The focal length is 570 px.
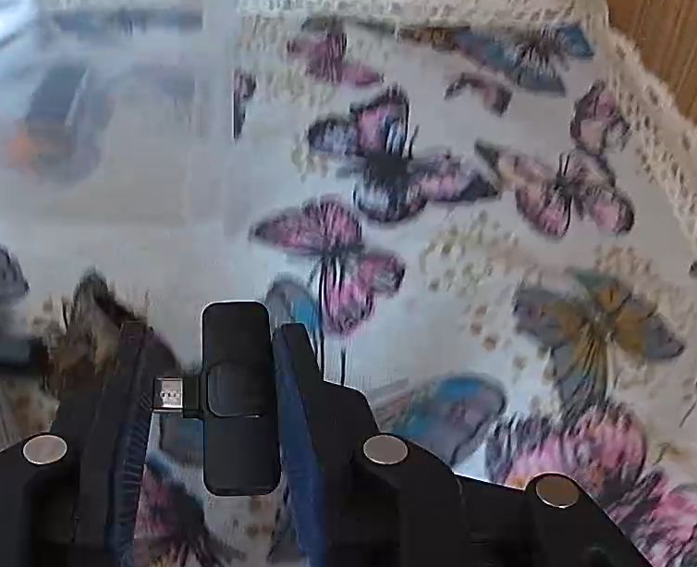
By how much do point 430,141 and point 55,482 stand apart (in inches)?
8.20

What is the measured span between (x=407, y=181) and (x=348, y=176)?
0.079ft

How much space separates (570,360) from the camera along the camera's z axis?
0.546 feet

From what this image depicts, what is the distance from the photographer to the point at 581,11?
29.0 centimetres

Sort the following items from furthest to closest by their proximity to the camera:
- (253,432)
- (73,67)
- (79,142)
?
(79,142) > (73,67) > (253,432)

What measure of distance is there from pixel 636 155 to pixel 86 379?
258 mm

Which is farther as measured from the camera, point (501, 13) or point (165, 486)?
point (501, 13)

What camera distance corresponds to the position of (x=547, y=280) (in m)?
0.188

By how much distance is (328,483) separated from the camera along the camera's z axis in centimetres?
7.7

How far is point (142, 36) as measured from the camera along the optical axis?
0.909 feet

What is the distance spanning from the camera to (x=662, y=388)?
0.565 ft

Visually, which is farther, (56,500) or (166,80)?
(166,80)

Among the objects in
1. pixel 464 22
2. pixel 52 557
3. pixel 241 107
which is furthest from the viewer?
pixel 464 22

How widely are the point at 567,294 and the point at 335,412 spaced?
0.392 ft

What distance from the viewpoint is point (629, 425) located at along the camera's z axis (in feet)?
0.534

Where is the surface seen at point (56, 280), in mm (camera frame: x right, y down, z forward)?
(-97, 1, 174)

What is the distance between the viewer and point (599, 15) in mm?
268

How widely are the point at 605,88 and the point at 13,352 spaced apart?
30.0 cm

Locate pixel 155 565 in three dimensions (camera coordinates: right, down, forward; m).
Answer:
(-0.044, 0.073, 0.126)

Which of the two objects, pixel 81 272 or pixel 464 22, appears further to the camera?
pixel 464 22

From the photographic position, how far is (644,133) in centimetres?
25.1

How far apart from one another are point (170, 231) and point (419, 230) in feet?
0.297

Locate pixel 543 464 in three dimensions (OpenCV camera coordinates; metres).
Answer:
(0.058, 0.052, 0.152)
